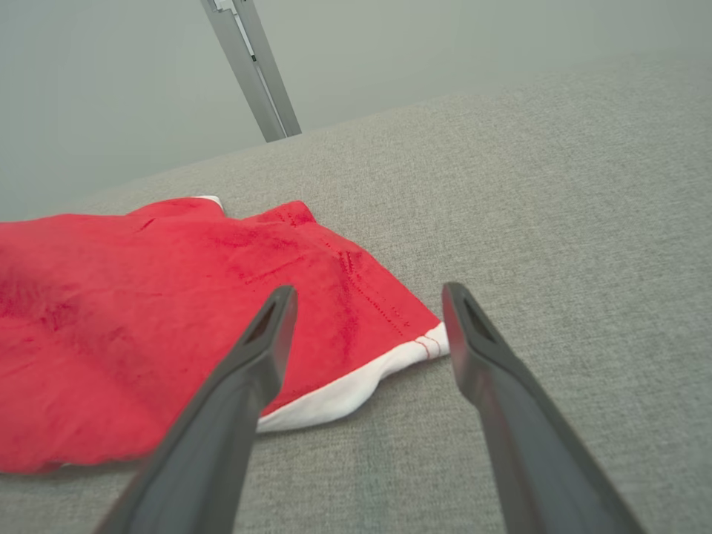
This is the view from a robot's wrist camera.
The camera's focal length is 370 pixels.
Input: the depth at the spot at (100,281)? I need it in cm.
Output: 17.7 centimetres
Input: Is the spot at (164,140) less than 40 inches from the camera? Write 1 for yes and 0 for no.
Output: 1
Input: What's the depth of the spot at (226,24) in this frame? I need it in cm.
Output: 57.6 centimetres
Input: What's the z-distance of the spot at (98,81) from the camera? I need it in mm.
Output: 616 millimetres
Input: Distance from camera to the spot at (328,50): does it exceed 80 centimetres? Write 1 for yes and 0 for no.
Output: 0
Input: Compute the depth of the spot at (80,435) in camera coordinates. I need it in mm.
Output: 146 millimetres
